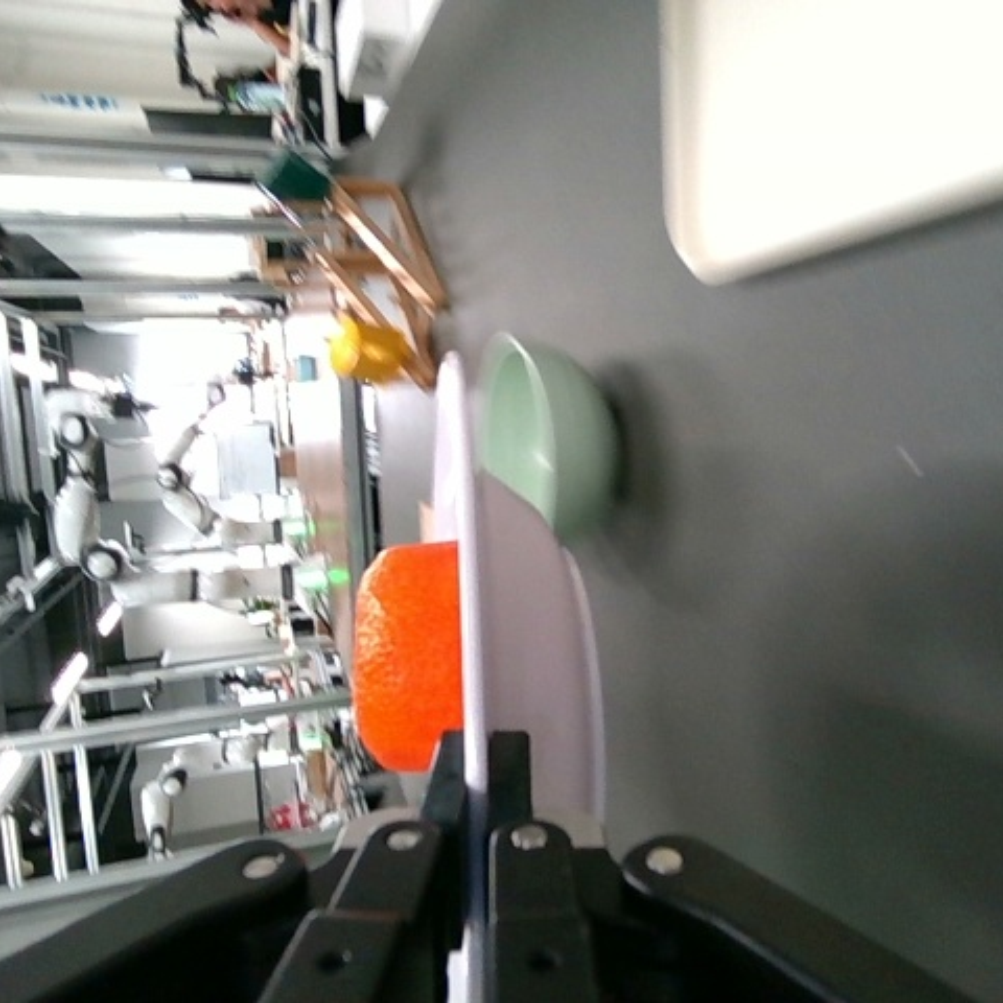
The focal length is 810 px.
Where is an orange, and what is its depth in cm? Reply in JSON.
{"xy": [406, 617], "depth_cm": 21.8}
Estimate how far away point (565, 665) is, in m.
0.18
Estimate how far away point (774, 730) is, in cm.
34.2
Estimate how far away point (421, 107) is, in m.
0.87
